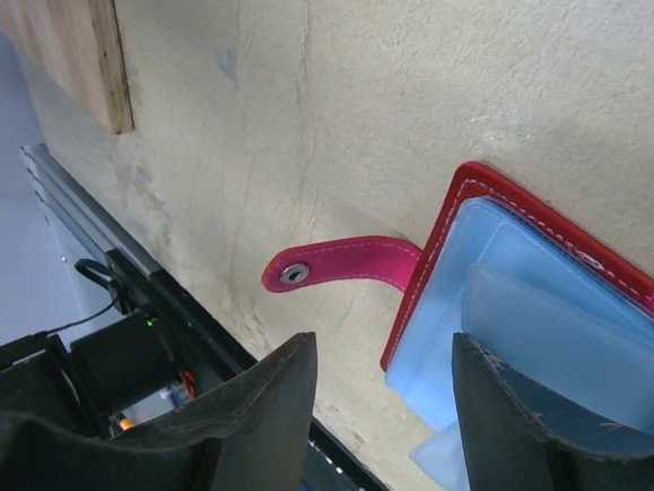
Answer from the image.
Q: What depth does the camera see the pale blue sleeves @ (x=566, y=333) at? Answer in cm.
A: The estimated depth of the pale blue sleeves @ (x=566, y=333) from the camera is 11.9 centimeters.
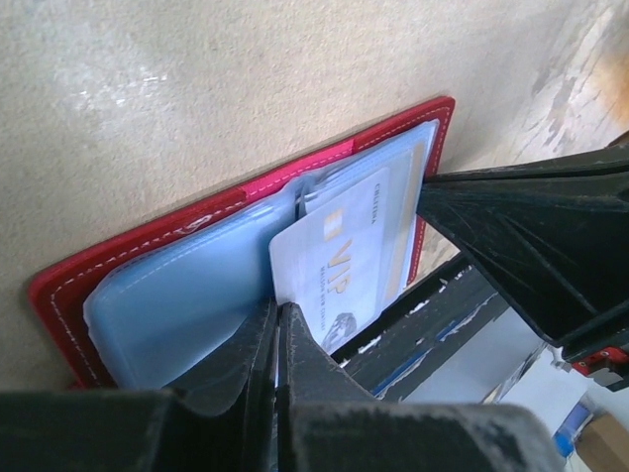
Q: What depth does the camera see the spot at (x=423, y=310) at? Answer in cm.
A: The estimated depth of the spot at (x=423, y=310) from the camera is 28.2 centimeters.
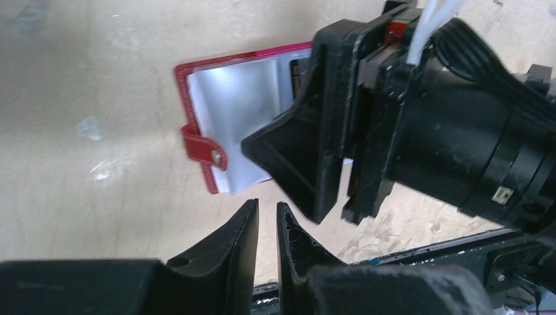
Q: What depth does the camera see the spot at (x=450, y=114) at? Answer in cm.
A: The estimated depth of the spot at (x=450, y=114) from the camera is 10.7 centimeters.
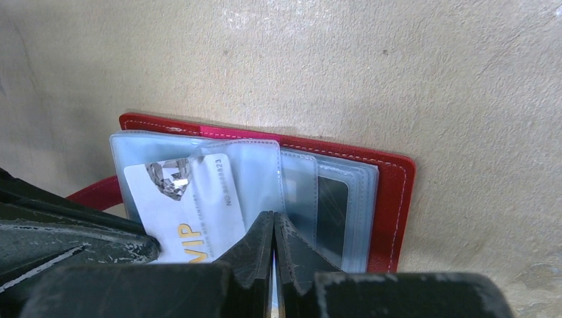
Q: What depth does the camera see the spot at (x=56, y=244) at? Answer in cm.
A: The estimated depth of the spot at (x=56, y=244) from the camera is 14.8 centimeters.
